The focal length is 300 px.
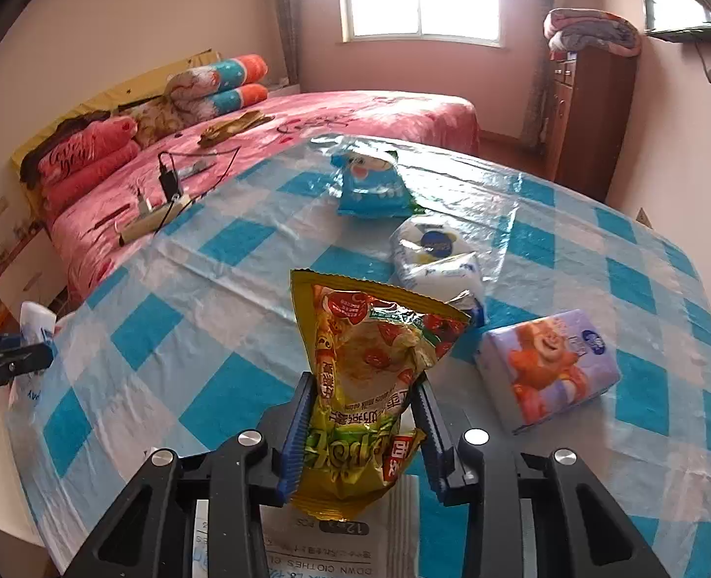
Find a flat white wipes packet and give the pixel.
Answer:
(336,558)

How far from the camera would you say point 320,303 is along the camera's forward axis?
0.371ft

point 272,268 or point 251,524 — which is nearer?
point 251,524

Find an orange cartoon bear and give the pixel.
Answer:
(552,367)

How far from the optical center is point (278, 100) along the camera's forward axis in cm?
171.0

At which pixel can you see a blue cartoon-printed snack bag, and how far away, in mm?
(370, 186), 252 mm

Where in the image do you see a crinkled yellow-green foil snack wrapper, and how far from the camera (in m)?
(365,387), 0.101 m

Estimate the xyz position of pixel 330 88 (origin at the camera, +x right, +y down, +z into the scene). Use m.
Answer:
(-0.264, -1.990, 2.518)

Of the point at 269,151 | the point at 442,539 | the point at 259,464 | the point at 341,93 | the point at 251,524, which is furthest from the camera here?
the point at 341,93

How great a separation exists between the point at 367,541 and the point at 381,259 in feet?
0.590

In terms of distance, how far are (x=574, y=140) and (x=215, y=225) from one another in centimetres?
154.8

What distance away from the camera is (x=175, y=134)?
146.3cm

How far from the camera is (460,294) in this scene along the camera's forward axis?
159 millimetres

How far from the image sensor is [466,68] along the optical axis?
1.870 m

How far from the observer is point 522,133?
6.436 feet

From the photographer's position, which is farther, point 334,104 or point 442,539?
point 334,104

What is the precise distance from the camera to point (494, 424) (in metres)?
0.129

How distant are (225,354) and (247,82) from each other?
229.8 centimetres

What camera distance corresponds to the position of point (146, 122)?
136.3cm

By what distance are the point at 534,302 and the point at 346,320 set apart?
0.478 feet

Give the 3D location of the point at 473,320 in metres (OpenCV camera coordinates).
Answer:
(0.065, 0.017, 0.158)

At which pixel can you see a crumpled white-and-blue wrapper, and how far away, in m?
(439, 259), 0.192 m
